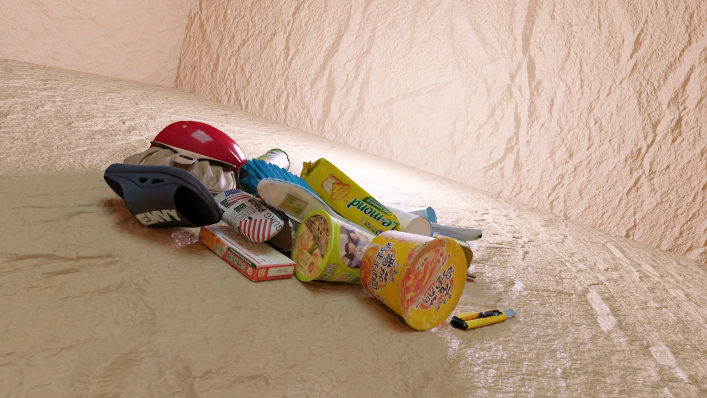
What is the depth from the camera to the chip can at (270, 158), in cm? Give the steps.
Opposite edges: (239, 188), (285, 152)
Physical size across the view ≈ 13.6 cm
Apparent size = √((285 - 239)² + (188 - 152)²) = 58 px
Focal length ≈ 510 px
Distance from the camera = focal length × physical size / apparent size = 510 × 13.6 / 58 = 119.6 cm
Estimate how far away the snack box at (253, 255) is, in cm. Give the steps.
Opposite edges: (203, 226), (289, 278)
Physical size across the view ≈ 15.5 cm
Apparent size = √((289 - 203)² + (278 - 226)²) = 100 px
Distance from the camera = focal length × physical size / apparent size = 510 × 15.5 / 100 = 79.0 cm
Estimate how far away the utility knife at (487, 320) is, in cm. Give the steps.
Opposite edges: (449, 322), (516, 314)
Physical size across the view ≈ 11.1 cm
Apparent size = √((516 - 449)² + (322 - 314)²) = 67 px
Distance from the camera = focal length × physical size / apparent size = 510 × 11.1 / 67 = 84.5 cm
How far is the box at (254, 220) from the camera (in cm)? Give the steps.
Opposite edges: (214, 196), (293, 244)
Physical size across the view ≈ 14.8 cm
Apparent size = √((293 - 214)² + (244 - 196)²) = 92 px
Distance from the camera = focal length × physical size / apparent size = 510 × 14.8 / 92 = 82.0 cm
